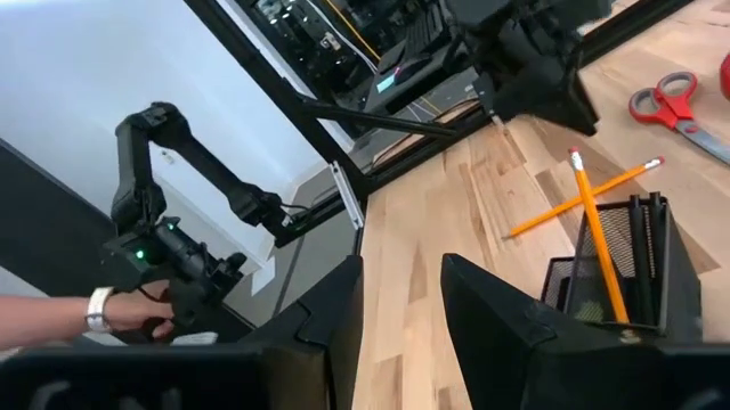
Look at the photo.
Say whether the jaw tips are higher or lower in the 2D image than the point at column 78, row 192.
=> In the 2D image, the jaw tips appear lower than the point at column 78, row 192.
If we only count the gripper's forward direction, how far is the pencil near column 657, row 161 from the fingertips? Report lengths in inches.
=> I'd say 11.9 in.
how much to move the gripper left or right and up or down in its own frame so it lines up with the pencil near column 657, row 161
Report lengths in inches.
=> Shift 12.0 in to the right and 1.6 in down.
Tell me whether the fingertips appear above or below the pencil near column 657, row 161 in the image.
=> The fingertips appear below the pencil near column 657, row 161 in the image.
